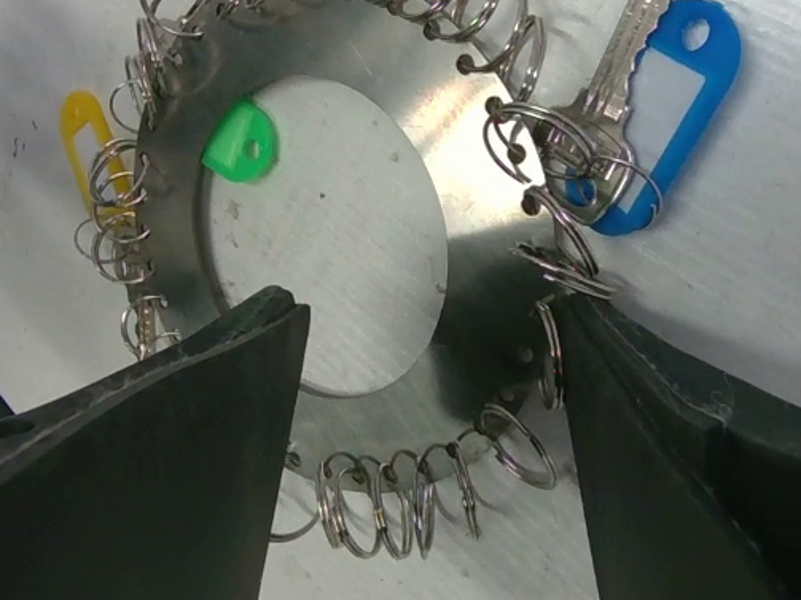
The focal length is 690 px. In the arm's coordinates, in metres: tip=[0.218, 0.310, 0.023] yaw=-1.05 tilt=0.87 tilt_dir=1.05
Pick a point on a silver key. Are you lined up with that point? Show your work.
Silver key: pixel (599, 110)
Spot straight below the gripper: (465, 285)
Error right in the image ≈ 0.031 m
Error up in the image ≈ 0.041 m
Image right, in the arm's axes = (cos(yaw), sin(yaw)) = (cos(-1.05), sin(-1.05)) = (0.498, -0.867)
Image up, in the arm's axes = (-sin(yaw), cos(yaw)) = (0.867, 0.498)
Move = error right × image right + error up × image up = 0.031 × (0.498, -0.867) + 0.041 × (0.867, 0.498) = (0.051, -0.006) m
New position = tip + move = (0.218, 0.310) + (0.051, -0.006) = (0.269, 0.304) m
Length of the move = √(0.051² + (-0.006)²) = 0.051 m
Lined up (within 0.02 m)? 0.051 ≥ 0.02, so no
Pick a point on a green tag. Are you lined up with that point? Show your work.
Green tag: pixel (242, 142)
Spot straight below the gripper: (465, 285)
Error right in the image ≈ -0.071 m
Error up in the image ≈ 0.031 m
Image right, in the arm's axes = (cos(yaw), sin(yaw)) = (cos(-1.05), sin(-1.05)) = (0.498, -0.867)
Image up, in the arm's axes = (-sin(yaw), cos(yaw)) = (0.867, 0.498)
Move = error right × image right + error up × image up = -0.071 × (0.498, -0.867) + 0.031 × (0.867, 0.498) = (-0.008, 0.077) m
New position = tip + move = (0.218, 0.310) + (-0.008, 0.077) = (0.210, 0.387) m
Length of the move = √((-0.008)² + 0.077²) = 0.077 m
Lined up (within 0.02 m)? 0.077 ≥ 0.02, so no
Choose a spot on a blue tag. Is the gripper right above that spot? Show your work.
Blue tag: pixel (683, 75)
Spot straight below the gripper: (465, 285)
Error right in the image ≈ 0.048 m
Error up in the image ≈ 0.047 m
Image right, in the arm's axes = (cos(yaw), sin(yaw)) = (cos(-1.05), sin(-1.05)) = (0.498, -0.867)
Image up, in the arm's axes = (-sin(yaw), cos(yaw)) = (0.867, 0.498)
Move = error right × image right + error up × image up = 0.048 × (0.498, -0.867) + 0.047 × (0.867, 0.498) = (0.065, -0.018) m
New position = tip + move = (0.218, 0.310) + (0.065, -0.018) = (0.283, 0.292) m
Length of the move = √(0.065² + (-0.018)²) = 0.067 m
Lined up (within 0.02 m)? 0.067 ≥ 0.02, so no
